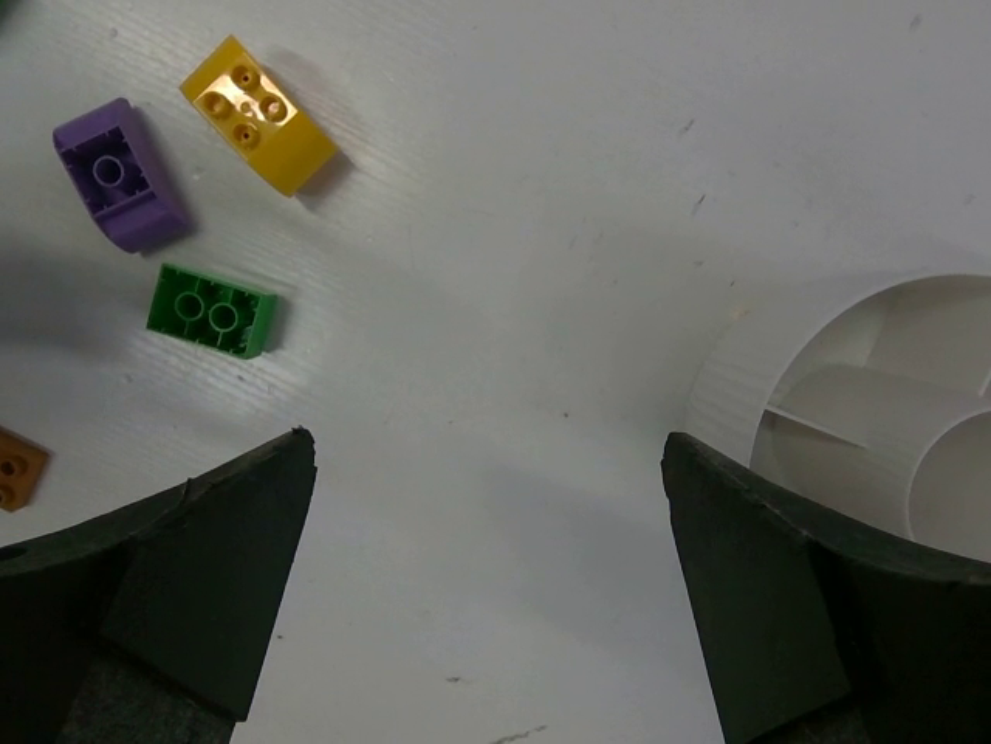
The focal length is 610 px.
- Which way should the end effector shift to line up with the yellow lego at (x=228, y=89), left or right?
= left
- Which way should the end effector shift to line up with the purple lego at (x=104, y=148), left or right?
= left
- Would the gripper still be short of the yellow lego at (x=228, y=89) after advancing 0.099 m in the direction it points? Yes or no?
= yes
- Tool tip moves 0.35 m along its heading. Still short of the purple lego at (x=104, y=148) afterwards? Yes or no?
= no
